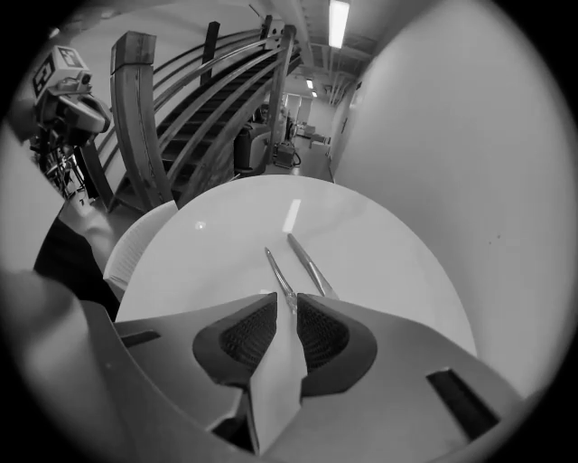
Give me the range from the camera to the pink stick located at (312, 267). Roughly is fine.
Looks like 6 inches.
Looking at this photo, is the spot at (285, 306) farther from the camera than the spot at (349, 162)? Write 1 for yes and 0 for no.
0
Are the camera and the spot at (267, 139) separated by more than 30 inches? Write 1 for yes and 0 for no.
1
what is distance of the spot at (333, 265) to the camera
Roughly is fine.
Looks like 7 inches.
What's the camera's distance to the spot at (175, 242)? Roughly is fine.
About 6 inches.
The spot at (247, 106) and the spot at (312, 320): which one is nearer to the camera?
The spot at (312, 320) is closest.
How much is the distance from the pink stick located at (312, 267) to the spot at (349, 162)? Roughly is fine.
Approximately 71 inches.
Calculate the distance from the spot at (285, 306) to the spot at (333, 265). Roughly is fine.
Close to 3 inches.
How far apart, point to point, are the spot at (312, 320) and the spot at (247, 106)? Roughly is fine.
~76 inches
